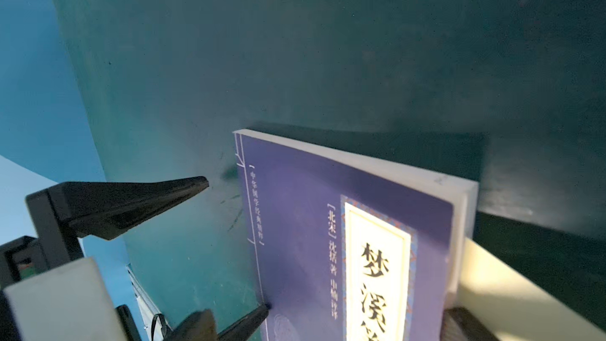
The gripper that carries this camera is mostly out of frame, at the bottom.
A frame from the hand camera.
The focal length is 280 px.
1. How far ahead of the fingertips is the blue cover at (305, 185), measured along the gripper's pointing direction (centimeters)?
5.1 cm.
2. With a tolerance of 4 cm, is the gripper pointed at the blue cover? Reply YES or NO.
YES.
